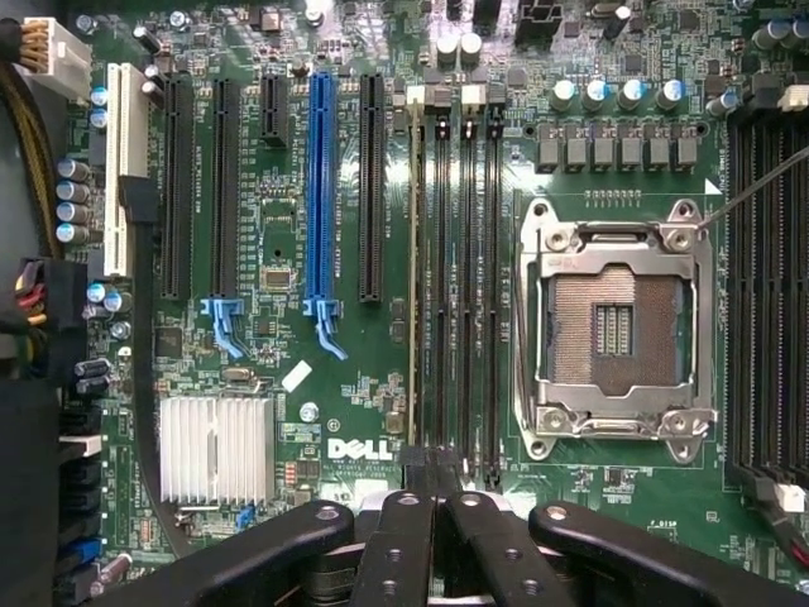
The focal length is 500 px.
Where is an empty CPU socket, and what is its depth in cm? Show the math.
Pixel: (616, 331)
Endpoints: (614, 223), (617, 439)
Span in the image = sqrt((617 - 614)^2 + (439 - 223)^2) = 216 px
Actual span ≈ 8.3 cm
Distance from the camera = focal length * actual span / span in the image = 500 * 8.3 / 216 = 19.2 cm
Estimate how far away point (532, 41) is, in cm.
19.9
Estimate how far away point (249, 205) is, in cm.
20.8
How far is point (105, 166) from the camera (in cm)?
20.9
